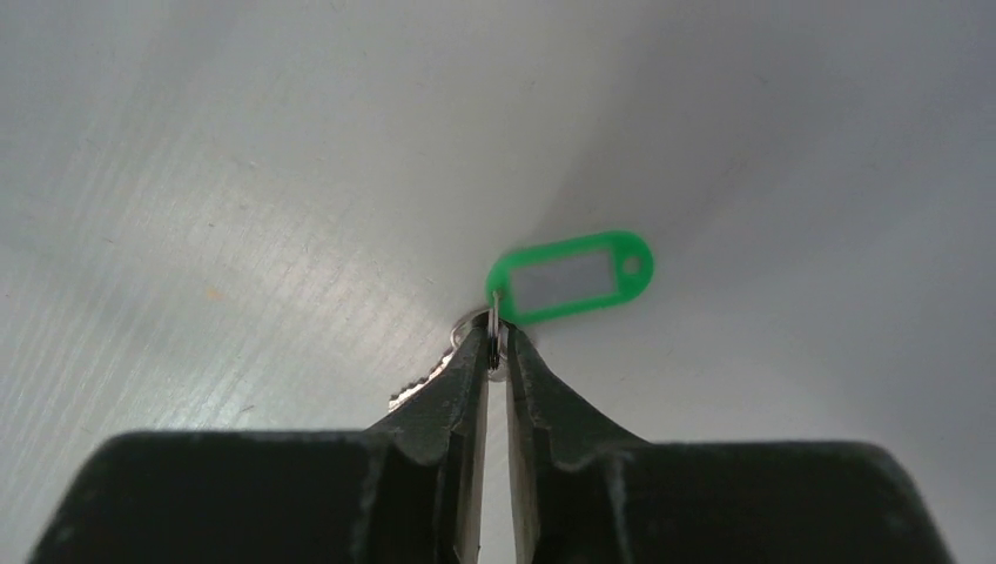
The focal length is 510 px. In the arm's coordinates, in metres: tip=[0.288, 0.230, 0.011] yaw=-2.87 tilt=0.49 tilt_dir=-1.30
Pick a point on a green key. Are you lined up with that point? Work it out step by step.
Green key: at (570, 276)
Spot straight below the gripper: (496, 332)
Gap right in the picture: about 0.022 m
Gap up in the picture: about 0.019 m
Picture right, in the arm's axes = (cos(yaw), sin(yaw)) = (cos(-2.87), sin(-2.87)) = (-0.963, -0.268)
Picture up, in the arm's axes = (-sin(yaw), cos(yaw)) = (0.268, -0.963)
Move = gap right * picture right + gap up * picture up = 0.022 * (-0.963, -0.268) + 0.019 * (0.268, -0.963) = (-0.016, -0.024) m
Target = tip + move = (0.288, 0.230) + (-0.016, -0.024) = (0.272, 0.206) m
Distance to move = sqrt((-0.016)^2 + (-0.024)^2) = 0.029 m
Lined up (within 0.02 m)? 0.029 >= 0.02, so no
